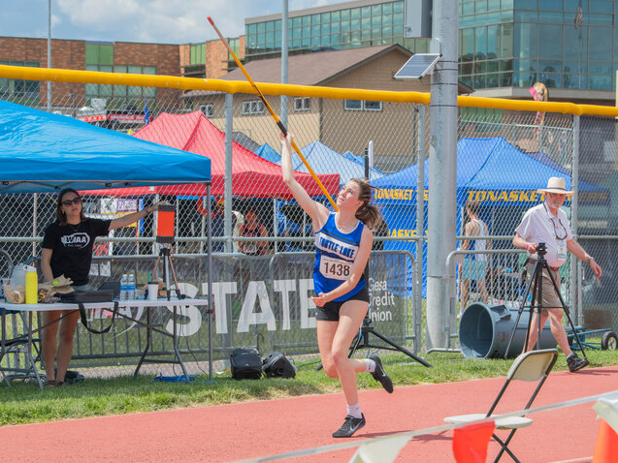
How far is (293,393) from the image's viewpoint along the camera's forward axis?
9.02 metres

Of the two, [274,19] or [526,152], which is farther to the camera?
[274,19]

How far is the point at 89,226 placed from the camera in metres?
9.37

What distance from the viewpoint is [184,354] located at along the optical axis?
1021 cm

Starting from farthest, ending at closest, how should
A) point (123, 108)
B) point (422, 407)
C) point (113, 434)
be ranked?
point (123, 108)
point (422, 407)
point (113, 434)

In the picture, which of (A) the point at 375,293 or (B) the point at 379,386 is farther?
(A) the point at 375,293

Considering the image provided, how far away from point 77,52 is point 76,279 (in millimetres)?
67925

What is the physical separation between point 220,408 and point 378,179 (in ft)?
37.9

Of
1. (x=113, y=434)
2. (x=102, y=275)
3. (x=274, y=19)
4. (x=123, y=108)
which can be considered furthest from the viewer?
(x=274, y=19)

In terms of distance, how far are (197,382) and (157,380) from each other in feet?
1.54

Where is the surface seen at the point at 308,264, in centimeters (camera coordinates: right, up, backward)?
(-1, -38, -1088)

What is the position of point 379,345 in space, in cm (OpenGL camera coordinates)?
(86, -138, -1149)

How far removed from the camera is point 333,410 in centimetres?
827

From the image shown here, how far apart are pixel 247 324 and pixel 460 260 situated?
2.90m

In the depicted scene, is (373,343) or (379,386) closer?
(379,386)

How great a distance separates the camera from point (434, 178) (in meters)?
11.2

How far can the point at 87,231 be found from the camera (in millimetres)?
9336

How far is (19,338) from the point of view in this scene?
931cm

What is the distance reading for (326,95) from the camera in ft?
35.6

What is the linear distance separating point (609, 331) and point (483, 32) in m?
44.3

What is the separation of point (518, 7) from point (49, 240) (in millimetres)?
47137

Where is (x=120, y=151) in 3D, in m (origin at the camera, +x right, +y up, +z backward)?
(-1.74, 0.74, -8.76)

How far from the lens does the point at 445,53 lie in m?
11.0
